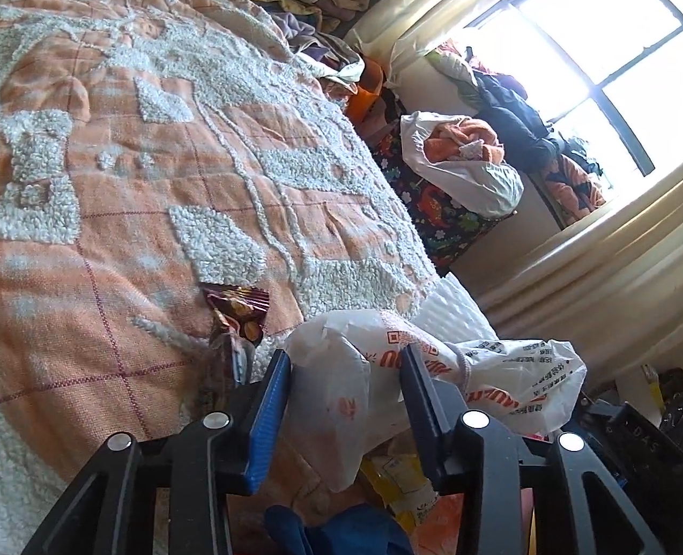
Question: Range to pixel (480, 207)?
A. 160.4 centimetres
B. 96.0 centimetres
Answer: B

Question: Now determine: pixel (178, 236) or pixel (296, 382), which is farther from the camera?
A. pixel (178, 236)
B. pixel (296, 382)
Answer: A

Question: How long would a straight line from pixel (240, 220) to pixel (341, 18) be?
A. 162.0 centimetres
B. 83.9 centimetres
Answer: A

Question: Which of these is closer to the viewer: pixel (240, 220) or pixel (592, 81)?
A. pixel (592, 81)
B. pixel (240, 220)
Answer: B

